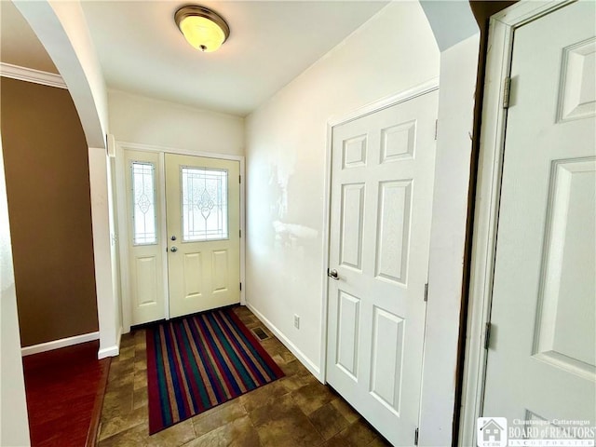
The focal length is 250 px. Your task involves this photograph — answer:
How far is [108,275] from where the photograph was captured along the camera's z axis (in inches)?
83.8

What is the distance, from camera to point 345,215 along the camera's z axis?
1.65 meters

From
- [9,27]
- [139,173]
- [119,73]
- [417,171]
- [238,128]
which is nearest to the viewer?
[417,171]

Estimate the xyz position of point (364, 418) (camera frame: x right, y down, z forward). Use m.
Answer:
(0.43, 1.26, 1.59)

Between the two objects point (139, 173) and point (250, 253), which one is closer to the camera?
point (139, 173)

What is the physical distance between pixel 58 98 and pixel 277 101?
76.3 inches

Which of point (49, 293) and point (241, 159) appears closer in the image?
point (49, 293)

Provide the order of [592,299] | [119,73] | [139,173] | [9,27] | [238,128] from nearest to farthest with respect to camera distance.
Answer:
1. [592,299]
2. [9,27]
3. [119,73]
4. [139,173]
5. [238,128]

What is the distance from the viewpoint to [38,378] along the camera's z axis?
74.7 inches

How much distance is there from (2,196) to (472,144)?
1.34m

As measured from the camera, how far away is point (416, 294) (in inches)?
49.6

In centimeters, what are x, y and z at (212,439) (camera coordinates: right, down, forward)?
(-51, 128, 146)

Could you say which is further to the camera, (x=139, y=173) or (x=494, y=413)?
(x=139, y=173)

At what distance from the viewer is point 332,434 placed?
150 centimetres

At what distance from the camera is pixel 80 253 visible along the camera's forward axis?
7.74 feet

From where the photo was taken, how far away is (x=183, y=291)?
2.92 m

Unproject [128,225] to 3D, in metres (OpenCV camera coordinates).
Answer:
(-1.77, 0.02, 2.57)

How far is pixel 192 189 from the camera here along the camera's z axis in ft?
9.47

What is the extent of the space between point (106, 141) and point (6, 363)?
2.12m

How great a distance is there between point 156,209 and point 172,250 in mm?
490

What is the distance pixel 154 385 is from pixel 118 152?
213cm

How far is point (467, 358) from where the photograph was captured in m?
0.91

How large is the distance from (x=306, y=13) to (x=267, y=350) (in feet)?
8.48
